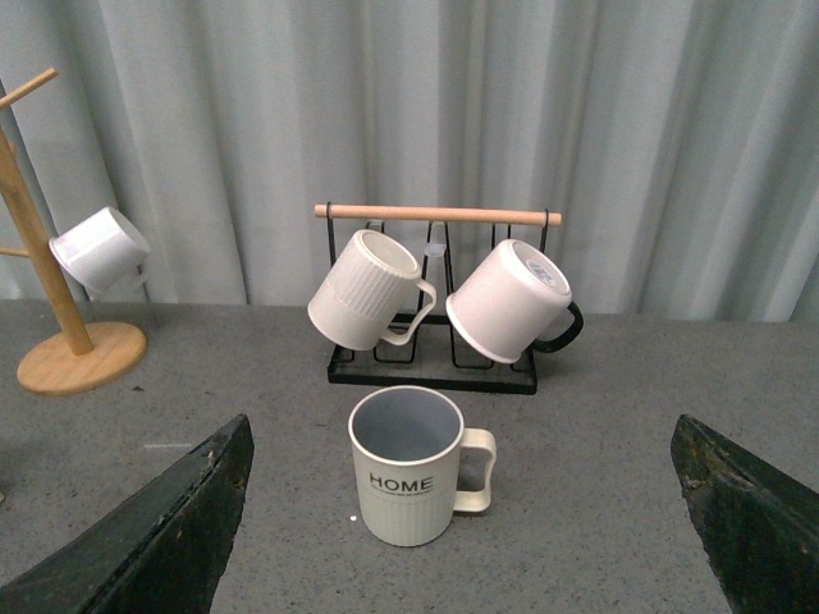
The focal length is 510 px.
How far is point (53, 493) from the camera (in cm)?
43.4
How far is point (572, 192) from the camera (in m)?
0.656
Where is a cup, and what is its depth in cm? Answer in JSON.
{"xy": [407, 467], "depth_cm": 33.7}
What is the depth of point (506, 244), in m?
0.474
